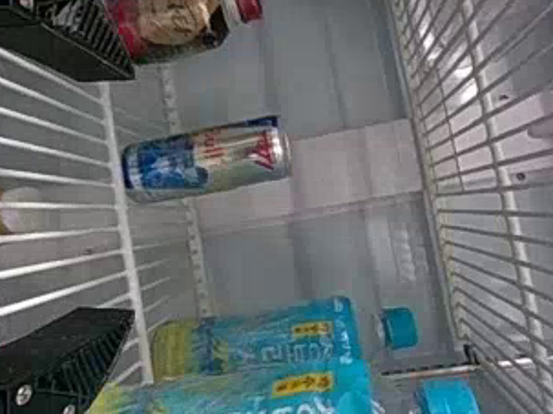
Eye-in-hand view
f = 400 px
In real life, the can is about 13.2 centimetres long.
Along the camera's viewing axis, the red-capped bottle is 32.5 centimetres out.
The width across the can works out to 4.9 centimetres.
